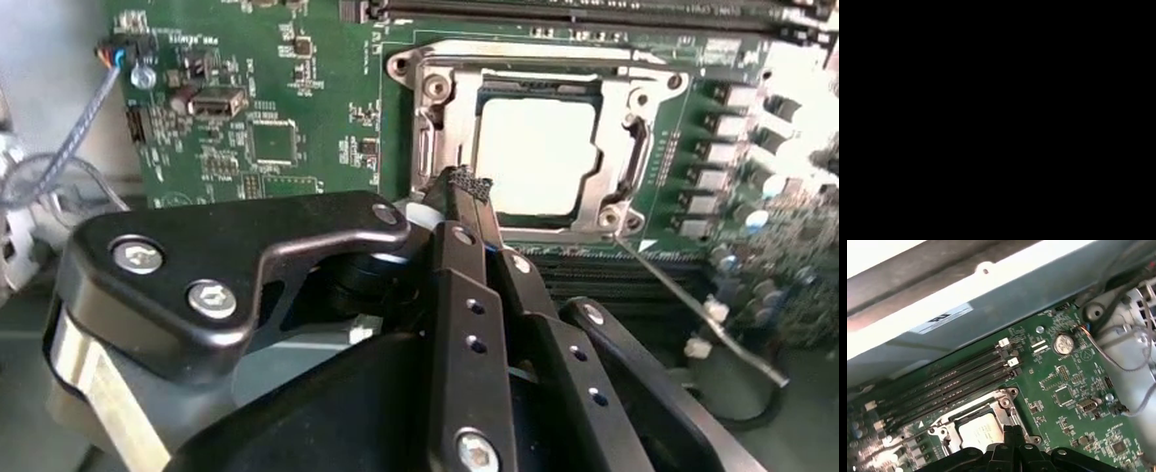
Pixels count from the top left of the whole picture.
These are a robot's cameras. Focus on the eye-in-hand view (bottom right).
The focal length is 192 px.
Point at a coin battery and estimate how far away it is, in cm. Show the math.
Position in the image: (1063, 342)
Edge pixels: (1056, 336), (1071, 352)
Size in pixels = √((1071 - 1056)² + (352 - 336)²) = 22 px
True size ≈ 2.2 cm
Distance = focal length · true size / size in pixels = 192 · 2.2 / 22 = 19.2 cm
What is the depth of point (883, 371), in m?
0.159
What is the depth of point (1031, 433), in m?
0.200
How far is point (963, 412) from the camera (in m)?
0.198
